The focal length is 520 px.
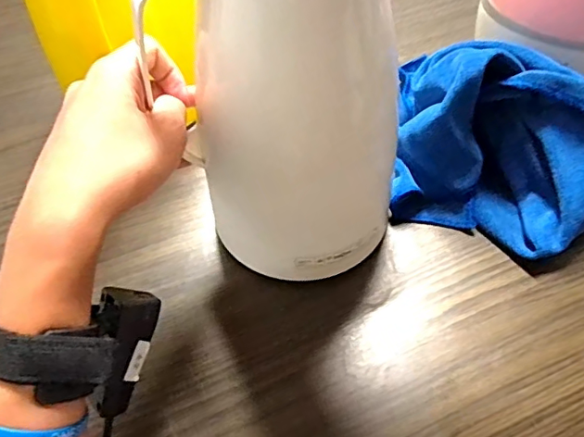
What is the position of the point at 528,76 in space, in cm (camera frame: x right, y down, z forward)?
(18.9, -11.3, 41.5)

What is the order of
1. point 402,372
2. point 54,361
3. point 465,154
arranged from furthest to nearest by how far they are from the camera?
point 465,154
point 402,372
point 54,361

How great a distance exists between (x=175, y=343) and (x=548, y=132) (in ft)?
1.117

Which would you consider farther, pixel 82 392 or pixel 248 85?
pixel 248 85

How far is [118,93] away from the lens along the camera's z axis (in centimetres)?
29.6

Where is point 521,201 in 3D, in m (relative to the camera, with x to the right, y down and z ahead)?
(0.198, -0.015, 0.447)

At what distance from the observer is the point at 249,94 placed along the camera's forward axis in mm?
311

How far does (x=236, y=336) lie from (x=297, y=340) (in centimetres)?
4.7

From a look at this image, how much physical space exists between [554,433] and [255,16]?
0.332 metres

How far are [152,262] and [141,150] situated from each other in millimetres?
189

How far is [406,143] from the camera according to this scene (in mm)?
462

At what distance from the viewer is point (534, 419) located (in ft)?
1.174

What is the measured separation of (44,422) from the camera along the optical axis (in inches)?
9.65

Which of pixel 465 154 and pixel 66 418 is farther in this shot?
pixel 465 154

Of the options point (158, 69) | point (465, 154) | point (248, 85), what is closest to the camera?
point (248, 85)

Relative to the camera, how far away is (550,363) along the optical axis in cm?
38.4

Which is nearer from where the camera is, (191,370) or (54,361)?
(54,361)

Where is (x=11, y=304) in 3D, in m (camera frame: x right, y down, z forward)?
(-0.129, 0.040, 0.244)

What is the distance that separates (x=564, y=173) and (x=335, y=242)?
0.639 feet

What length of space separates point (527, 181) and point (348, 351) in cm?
21.2

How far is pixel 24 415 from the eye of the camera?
0.241 metres

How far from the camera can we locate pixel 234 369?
38.9cm

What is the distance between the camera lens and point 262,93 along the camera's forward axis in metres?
0.308
